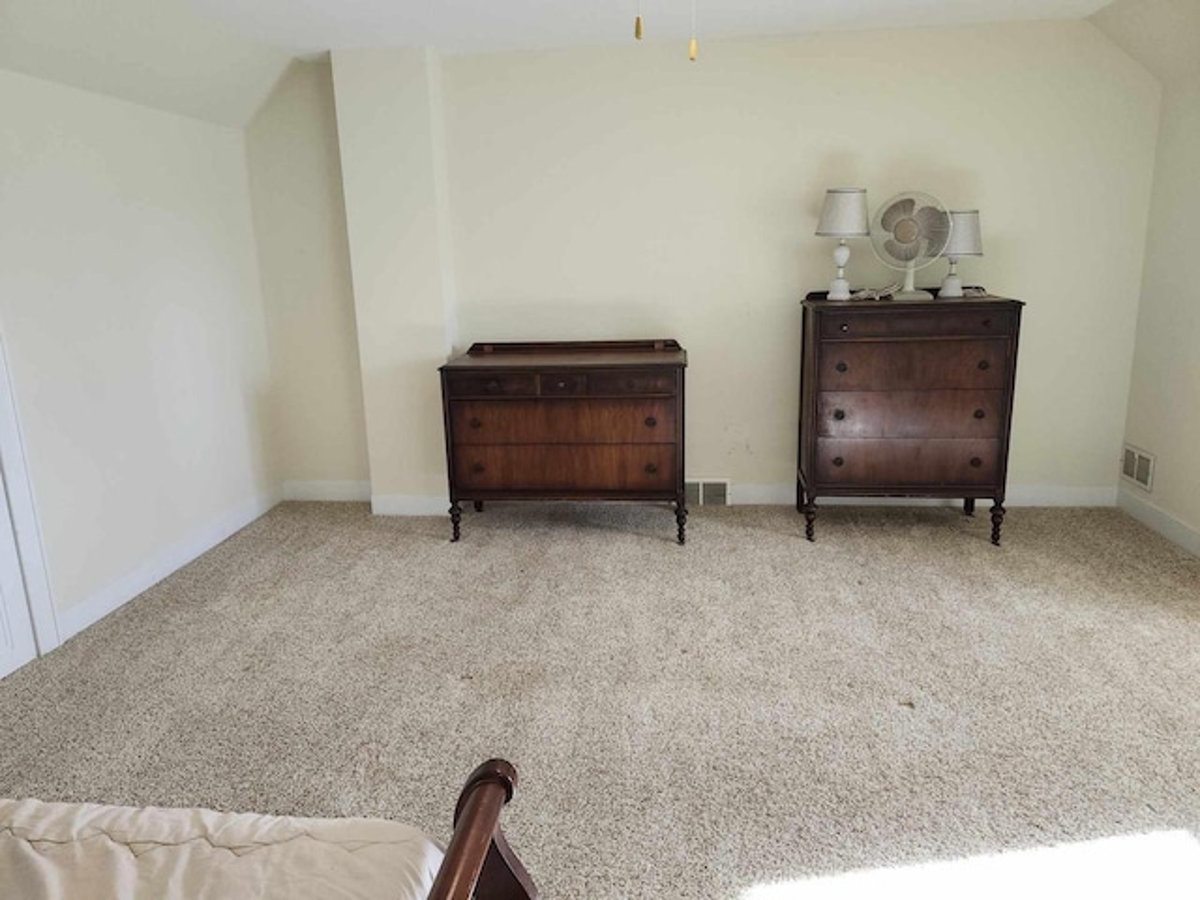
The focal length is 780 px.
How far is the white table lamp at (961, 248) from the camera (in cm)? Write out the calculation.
Edges: (966, 210), (958, 297)
Physical size ~ 37.8 cm
Apparent size = sqrt((966 - 958)**2 + (297 - 210)**2) = 87 px
Distance = focal length * physical size / apparent size = 780 * 37.8 / 87 = 338.9 cm
